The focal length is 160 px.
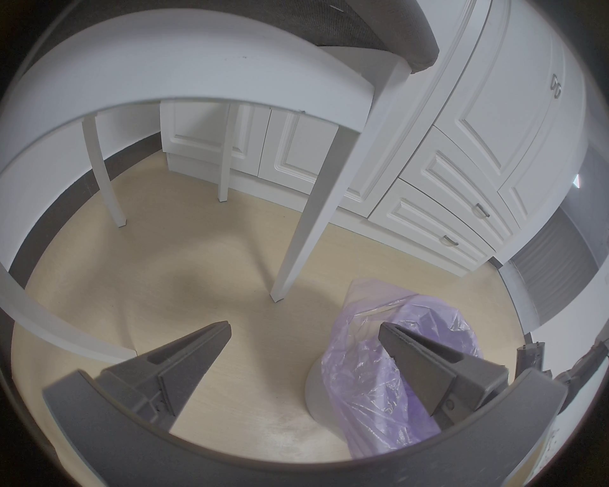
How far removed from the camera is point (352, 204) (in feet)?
1.742

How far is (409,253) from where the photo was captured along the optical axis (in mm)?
665

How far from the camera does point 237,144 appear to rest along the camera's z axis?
1.402 ft

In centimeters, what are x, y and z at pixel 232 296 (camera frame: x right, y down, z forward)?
(-15.4, 11.5, 32.8)

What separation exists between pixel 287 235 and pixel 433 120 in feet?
1.751

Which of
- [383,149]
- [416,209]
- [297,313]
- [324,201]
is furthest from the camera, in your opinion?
[416,209]

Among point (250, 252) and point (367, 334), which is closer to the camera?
point (367, 334)

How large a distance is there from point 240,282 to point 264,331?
12.1 cm

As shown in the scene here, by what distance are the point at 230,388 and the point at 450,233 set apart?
853mm

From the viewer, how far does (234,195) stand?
54.3 centimetres

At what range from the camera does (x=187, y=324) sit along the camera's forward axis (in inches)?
10.19

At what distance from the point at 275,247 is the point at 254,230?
3.23 inches

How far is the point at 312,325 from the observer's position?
347 millimetres

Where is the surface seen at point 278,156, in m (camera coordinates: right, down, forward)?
(-0.074, -0.257, 0.447)

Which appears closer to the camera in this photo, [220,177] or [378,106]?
[378,106]

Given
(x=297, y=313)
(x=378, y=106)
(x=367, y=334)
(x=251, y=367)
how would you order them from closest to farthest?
1. (x=378, y=106)
2. (x=367, y=334)
3. (x=251, y=367)
4. (x=297, y=313)

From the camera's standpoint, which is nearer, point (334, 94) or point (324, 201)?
point (334, 94)

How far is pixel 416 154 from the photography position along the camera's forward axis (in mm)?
369

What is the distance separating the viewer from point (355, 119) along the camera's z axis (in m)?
0.098

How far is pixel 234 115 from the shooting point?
0.314 meters

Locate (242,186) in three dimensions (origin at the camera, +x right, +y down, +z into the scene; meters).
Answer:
(-0.214, -0.204, 0.546)

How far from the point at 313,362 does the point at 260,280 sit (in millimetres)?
217

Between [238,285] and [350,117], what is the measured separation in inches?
14.21
